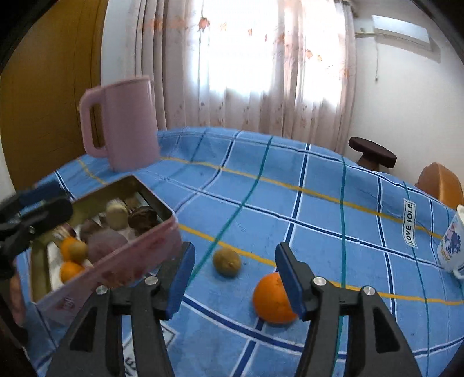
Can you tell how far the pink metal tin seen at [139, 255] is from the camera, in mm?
Around 149 millimetres
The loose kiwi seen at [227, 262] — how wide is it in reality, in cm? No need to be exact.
Around 3 centimetres
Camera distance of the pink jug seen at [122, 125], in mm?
Around 307 millimetres
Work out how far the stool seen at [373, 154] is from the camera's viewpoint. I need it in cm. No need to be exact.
Around 136 centimetres
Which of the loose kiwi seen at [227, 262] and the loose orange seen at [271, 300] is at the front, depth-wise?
The loose orange
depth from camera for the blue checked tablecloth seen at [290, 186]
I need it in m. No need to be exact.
Around 0.30 metres
